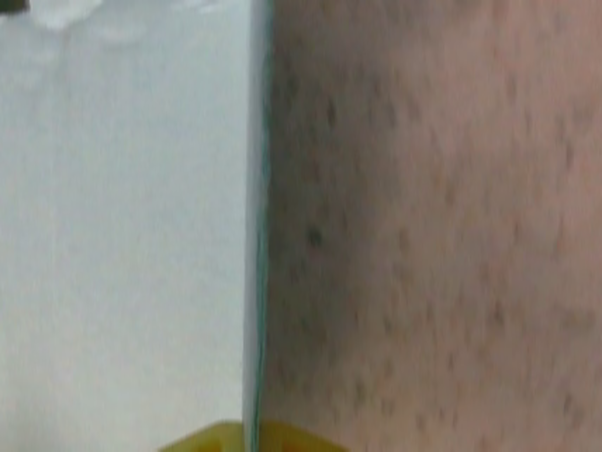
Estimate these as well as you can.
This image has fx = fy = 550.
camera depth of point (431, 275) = 12.2 cm.
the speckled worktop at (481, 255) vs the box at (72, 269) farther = The box.
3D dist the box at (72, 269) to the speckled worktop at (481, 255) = 10.1 cm.
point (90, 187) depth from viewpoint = 13.8 cm.
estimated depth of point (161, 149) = 13.1 cm.
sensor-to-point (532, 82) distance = 11.6 cm.
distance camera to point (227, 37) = 12.5 cm.
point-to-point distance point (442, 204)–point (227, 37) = 6.1 cm.
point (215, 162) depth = 12.9 cm.
